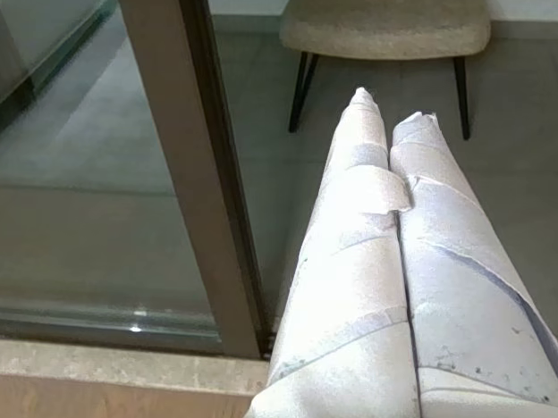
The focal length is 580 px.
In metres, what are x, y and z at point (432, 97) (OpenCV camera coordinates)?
(0.533, -0.382, 1.945)

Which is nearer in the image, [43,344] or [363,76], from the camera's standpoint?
[43,344]

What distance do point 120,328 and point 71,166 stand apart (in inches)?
18.48

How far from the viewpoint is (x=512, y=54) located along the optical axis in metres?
2.06

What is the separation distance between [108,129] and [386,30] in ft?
3.18

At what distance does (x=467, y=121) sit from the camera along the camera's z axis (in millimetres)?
1793

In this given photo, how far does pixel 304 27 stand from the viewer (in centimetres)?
165.3

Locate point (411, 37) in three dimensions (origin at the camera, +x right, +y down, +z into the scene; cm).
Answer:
(37.7, -48.4, 158.2)

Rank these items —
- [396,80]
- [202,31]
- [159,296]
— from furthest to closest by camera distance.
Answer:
[396,80] → [159,296] → [202,31]

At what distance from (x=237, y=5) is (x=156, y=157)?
5.211ft

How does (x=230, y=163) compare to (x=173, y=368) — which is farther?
(x=173, y=368)

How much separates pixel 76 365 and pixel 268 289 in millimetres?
473

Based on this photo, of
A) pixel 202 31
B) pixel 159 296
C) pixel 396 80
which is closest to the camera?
pixel 202 31

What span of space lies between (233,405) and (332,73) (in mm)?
1277

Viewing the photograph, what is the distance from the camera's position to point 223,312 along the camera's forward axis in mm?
1209

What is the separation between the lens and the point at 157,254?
113.9 centimetres

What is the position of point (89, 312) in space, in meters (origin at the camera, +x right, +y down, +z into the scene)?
(-0.414, 0.229, 1.334)

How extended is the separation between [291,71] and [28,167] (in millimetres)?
1275

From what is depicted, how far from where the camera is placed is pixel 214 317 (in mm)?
1229

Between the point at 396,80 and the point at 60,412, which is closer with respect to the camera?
the point at 60,412

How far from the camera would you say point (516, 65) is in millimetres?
2013

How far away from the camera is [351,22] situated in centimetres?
164.5

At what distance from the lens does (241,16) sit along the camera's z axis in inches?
93.15
